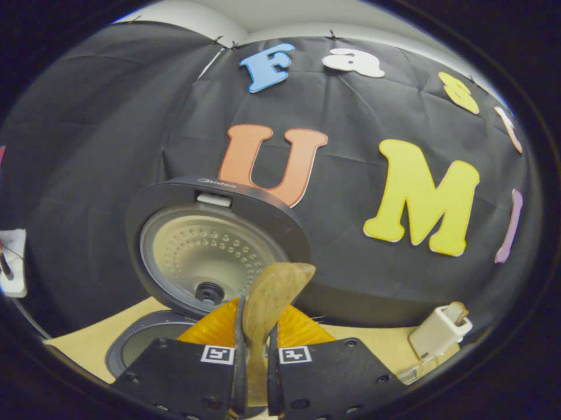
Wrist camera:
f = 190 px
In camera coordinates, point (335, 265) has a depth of 18.9 in.
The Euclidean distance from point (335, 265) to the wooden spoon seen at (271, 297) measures 17.0 in.
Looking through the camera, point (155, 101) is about 19.4 in away.
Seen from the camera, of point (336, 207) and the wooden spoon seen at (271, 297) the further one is point (336, 207).
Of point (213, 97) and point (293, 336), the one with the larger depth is point (213, 97).
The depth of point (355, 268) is 18.3 in.
